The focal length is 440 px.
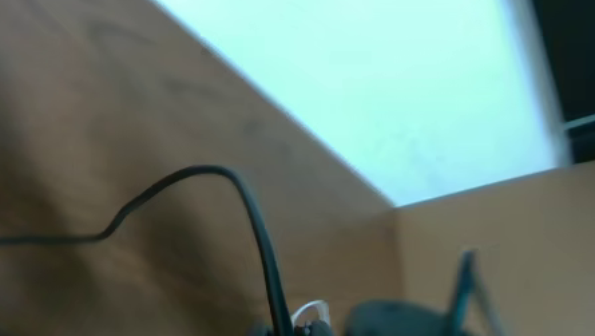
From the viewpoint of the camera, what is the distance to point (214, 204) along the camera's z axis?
21.21 inches

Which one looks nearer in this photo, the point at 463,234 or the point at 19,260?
the point at 19,260

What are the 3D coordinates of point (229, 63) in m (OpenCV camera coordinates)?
(-0.099, -0.150, 0.635)

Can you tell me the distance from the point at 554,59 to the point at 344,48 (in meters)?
0.323

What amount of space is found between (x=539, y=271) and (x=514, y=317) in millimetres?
104

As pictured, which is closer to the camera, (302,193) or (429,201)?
(302,193)

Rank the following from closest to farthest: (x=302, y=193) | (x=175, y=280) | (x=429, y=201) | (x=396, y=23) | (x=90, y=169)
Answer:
(x=90, y=169)
(x=175, y=280)
(x=396, y=23)
(x=302, y=193)
(x=429, y=201)

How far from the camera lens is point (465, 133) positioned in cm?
80.4

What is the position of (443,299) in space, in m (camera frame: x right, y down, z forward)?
(0.306, 0.276, 0.905)

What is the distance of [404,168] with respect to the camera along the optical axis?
0.903 metres

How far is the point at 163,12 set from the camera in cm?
56.1

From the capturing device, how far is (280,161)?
70.0 cm

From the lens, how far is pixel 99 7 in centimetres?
47.4

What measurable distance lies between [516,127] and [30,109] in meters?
0.759

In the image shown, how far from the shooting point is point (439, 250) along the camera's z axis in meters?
0.956

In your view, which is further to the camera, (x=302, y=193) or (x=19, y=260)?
(x=302, y=193)

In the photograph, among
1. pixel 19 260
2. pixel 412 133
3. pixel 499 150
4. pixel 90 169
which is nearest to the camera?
pixel 19 260

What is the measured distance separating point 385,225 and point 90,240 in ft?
2.451

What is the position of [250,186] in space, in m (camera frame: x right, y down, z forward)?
(-0.066, 0.027, 0.609)

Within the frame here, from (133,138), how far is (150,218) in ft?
0.287

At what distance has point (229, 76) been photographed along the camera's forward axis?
25.60 inches

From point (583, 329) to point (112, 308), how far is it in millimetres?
791

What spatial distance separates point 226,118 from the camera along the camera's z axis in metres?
0.613
